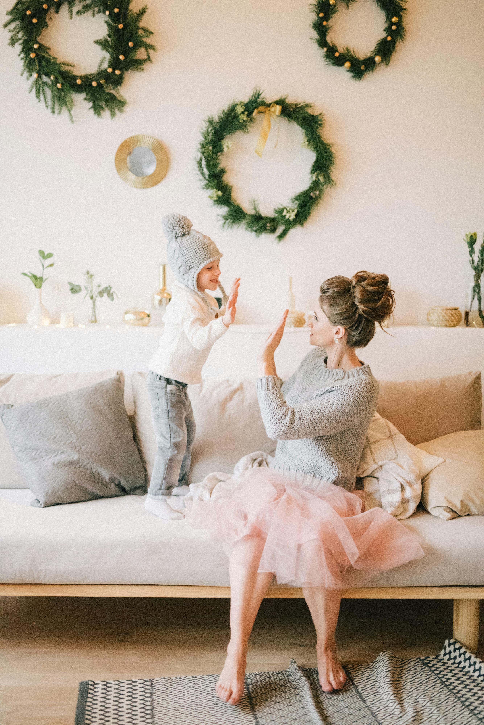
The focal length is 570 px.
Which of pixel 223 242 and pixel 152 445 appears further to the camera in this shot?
pixel 223 242

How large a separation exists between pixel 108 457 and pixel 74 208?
1.41m

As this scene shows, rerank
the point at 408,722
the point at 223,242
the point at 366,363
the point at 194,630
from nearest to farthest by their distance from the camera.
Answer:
the point at 408,722
the point at 194,630
the point at 366,363
the point at 223,242

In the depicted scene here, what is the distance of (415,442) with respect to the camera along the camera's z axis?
2215 mm

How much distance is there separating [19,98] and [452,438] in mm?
2539

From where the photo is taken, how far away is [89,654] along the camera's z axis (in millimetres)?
1816

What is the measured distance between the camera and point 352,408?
5.75ft

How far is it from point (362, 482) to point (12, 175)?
224 centimetres

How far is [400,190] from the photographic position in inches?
113

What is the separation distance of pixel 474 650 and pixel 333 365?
99 centimetres

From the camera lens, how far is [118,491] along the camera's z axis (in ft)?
6.91

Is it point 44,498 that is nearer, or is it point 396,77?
point 44,498

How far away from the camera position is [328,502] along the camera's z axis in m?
1.74

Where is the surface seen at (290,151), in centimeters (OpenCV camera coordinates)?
(24, -105, 285)

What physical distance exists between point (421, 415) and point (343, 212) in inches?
46.4

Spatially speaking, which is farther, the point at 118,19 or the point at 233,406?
the point at 118,19

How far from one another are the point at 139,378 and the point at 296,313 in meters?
0.82

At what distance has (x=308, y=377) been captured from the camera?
1.96m

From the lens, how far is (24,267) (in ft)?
9.53

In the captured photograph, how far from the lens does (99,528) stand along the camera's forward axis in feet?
5.85

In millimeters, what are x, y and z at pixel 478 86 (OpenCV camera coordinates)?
(1165, -1358, 2811)

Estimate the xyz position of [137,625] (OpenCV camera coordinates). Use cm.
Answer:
(-37, 92, 199)

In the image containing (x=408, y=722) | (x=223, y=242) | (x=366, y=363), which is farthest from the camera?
(x=223, y=242)
